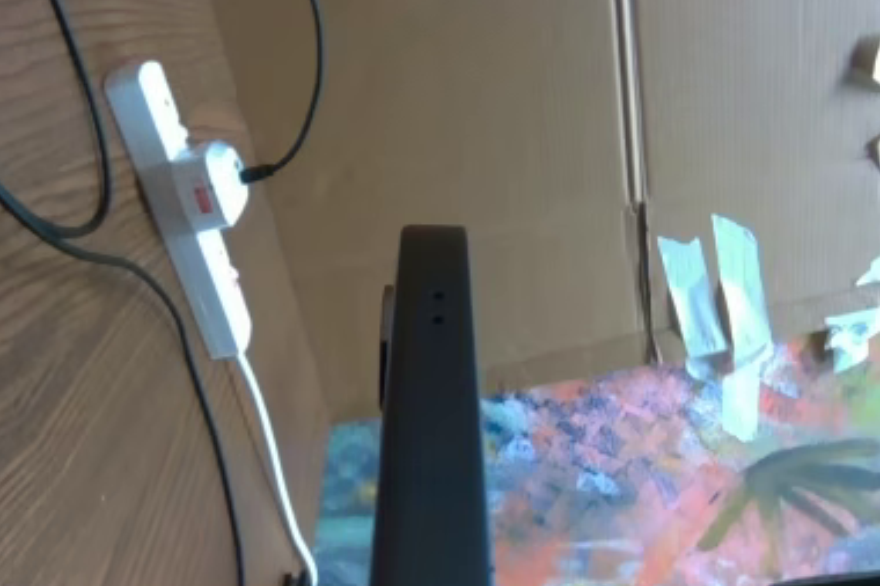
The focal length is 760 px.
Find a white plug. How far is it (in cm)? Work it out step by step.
Location: (195, 191)
Edges: (148, 63), (250, 331)
Apparent span = √((250 - 148)² + (331 - 63)²) = 287 px
True span ≈ 19.8 cm
Depth = focal length · true span / apparent span = 760 · 19.8 / 287 = 52.4 cm
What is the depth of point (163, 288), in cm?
48.3
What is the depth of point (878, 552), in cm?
119.5
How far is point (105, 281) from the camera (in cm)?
41.3
